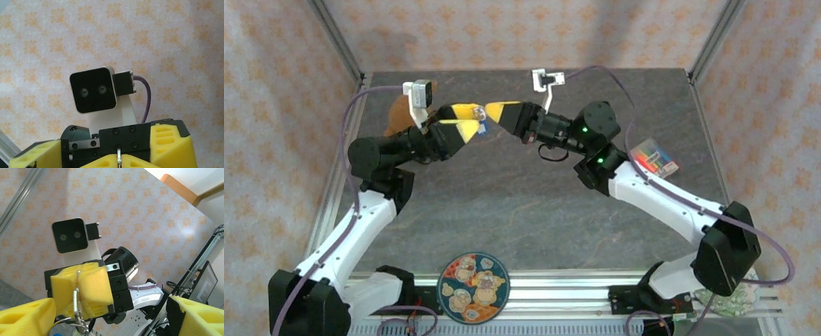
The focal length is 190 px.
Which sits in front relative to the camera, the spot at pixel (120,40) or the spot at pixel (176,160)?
The spot at pixel (176,160) sits closer.
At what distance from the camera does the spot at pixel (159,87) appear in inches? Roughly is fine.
Depth: 25 in.
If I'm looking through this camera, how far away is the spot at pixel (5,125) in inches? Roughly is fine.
Somewhere near 28 in.
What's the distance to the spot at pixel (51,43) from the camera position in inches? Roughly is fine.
The camera is 26 in from the spot at pixel (51,43).
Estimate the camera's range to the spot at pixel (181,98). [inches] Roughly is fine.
About 24 in from the camera.
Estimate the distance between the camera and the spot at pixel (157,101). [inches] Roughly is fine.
The camera is 25 in from the spot at pixel (157,101).
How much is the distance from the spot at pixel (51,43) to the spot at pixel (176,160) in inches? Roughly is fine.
It comes to 25 in.
